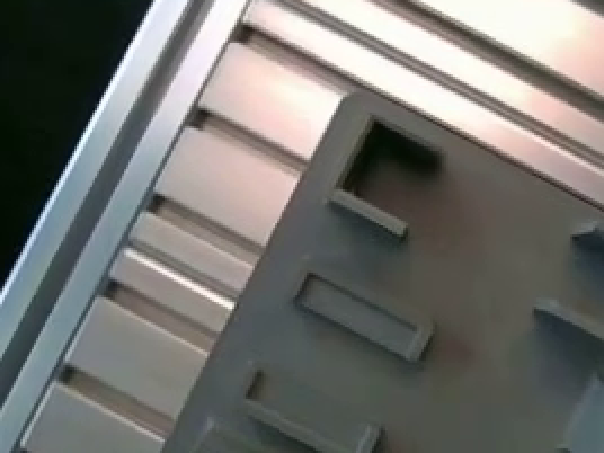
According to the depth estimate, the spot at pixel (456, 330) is 35.6 centimetres from the camera.
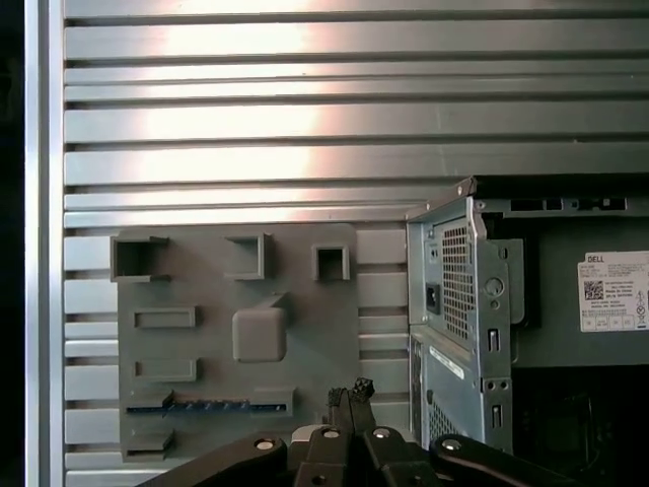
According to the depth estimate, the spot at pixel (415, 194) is 37.4 centimetres from the camera.
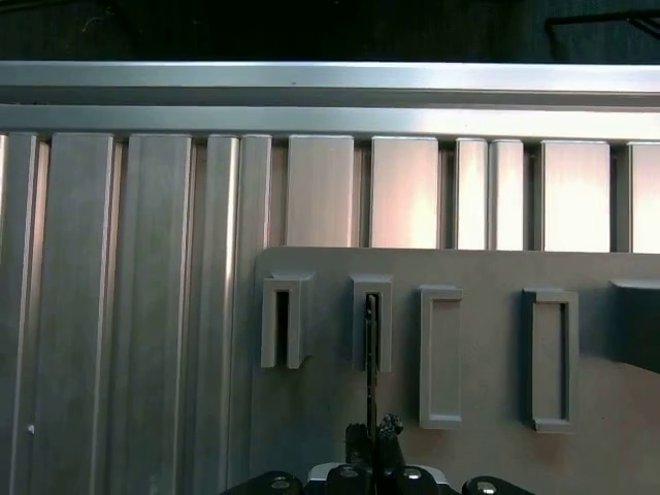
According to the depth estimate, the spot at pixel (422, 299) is 17.3 centimetres from the camera.
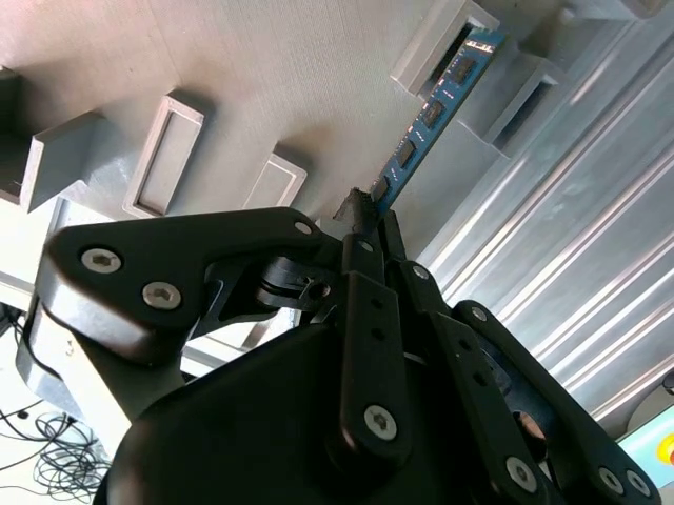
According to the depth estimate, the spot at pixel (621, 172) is 20.0 centimetres from the camera.
